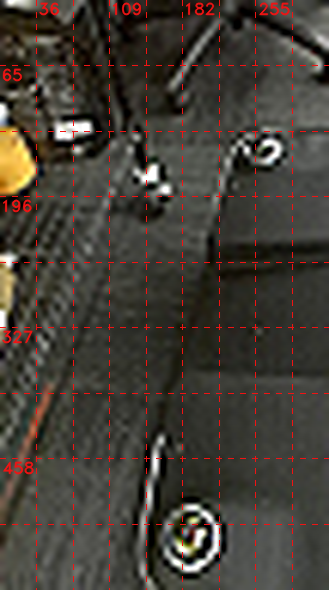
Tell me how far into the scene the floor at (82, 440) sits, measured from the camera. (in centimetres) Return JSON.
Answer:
{"result_cm": 91.3}
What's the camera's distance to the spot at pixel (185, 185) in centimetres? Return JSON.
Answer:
{"result_cm": 120.0}
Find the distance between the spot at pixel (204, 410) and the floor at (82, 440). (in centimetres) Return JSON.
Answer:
{"result_cm": 36.7}
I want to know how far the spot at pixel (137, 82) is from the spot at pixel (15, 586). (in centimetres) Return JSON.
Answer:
{"result_cm": 119.1}
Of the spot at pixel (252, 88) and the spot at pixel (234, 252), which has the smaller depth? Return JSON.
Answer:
{"result": "spot at pixel (234, 252)"}
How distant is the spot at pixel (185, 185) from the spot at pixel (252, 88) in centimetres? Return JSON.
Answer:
{"result_cm": 36.8}
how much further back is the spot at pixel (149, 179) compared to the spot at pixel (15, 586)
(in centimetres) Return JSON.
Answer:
{"result_cm": 31.8}
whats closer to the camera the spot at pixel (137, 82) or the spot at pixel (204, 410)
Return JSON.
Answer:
{"result": "spot at pixel (204, 410)"}
